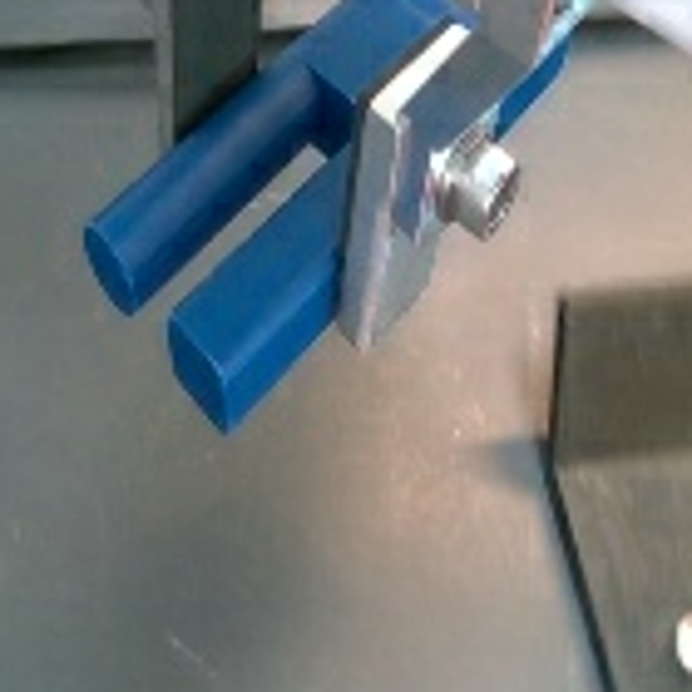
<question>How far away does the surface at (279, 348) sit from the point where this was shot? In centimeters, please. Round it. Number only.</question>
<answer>14</answer>
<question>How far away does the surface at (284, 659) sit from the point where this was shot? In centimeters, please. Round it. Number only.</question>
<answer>21</answer>
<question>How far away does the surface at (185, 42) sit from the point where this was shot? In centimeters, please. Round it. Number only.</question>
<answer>15</answer>
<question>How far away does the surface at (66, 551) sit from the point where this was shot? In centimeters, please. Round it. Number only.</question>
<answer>21</answer>
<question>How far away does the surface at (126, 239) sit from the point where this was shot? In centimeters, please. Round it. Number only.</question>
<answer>14</answer>
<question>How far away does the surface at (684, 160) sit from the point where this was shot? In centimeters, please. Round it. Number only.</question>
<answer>32</answer>
